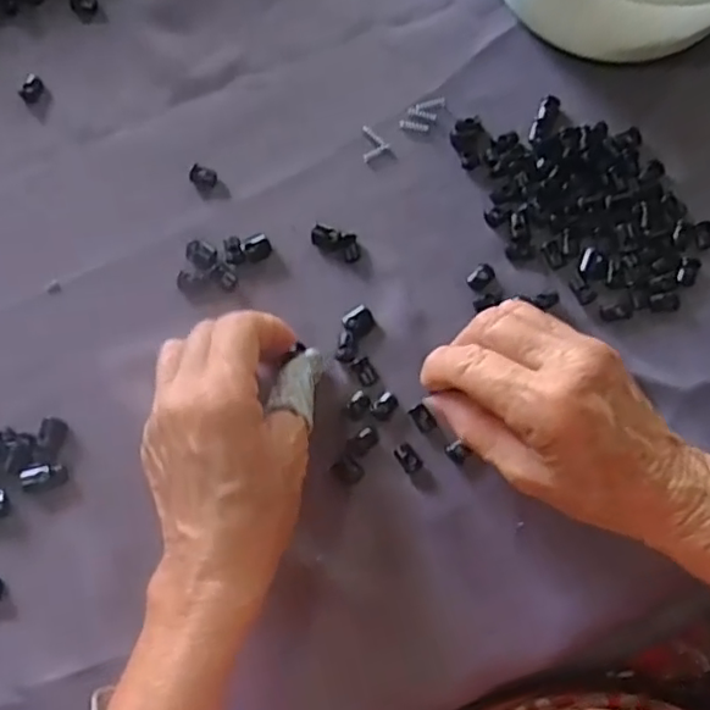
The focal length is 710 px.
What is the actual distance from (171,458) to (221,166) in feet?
0.559

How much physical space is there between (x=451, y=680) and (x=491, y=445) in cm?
11.6

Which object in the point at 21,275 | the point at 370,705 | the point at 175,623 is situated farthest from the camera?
the point at 21,275

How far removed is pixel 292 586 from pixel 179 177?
0.219 meters

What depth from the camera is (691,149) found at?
38.4 cm

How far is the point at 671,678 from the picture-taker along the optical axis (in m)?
0.377

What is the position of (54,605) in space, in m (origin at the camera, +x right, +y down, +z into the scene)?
(-0.144, 0.120, 0.340)

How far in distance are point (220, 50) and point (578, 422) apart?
0.282 metres

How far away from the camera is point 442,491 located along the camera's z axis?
34.9 centimetres

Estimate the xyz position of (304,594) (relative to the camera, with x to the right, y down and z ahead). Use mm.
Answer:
(-24, 113, 334)

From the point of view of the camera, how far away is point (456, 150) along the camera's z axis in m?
0.385

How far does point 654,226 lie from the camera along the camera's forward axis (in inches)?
14.60

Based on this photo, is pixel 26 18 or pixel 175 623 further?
pixel 26 18

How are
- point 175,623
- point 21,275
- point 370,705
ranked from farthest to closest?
point 21,275 > point 370,705 > point 175,623

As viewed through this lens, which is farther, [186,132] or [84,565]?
[186,132]

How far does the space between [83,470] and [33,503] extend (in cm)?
2.9

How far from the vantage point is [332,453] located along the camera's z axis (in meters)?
0.353

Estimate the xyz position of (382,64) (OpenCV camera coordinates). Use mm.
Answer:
(15, -162, 397)

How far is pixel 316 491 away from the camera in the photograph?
34.8cm

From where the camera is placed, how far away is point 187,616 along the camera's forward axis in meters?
0.279

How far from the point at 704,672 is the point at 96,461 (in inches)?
13.36

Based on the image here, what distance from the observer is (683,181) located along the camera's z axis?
37.7 cm

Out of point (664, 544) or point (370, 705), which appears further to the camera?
point (370, 705)
